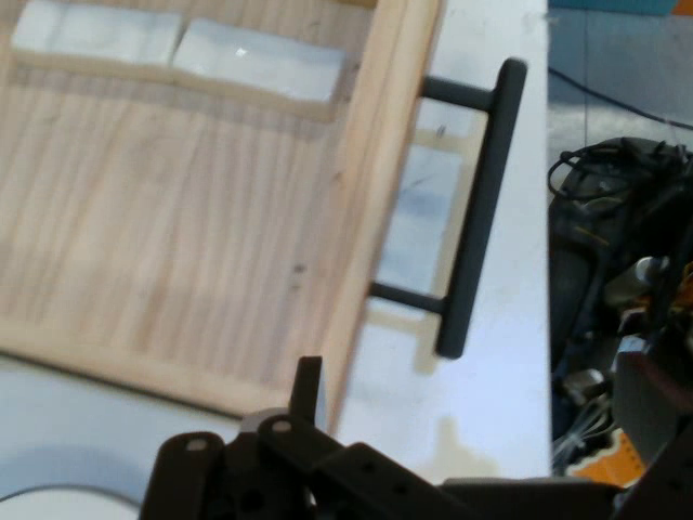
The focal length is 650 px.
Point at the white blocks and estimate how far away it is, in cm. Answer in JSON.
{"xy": [179, 49], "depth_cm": 41.6}
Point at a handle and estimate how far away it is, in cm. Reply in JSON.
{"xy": [476, 217], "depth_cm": 34.9}
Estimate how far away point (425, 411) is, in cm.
39.6
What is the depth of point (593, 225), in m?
0.831
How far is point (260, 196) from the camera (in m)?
0.417
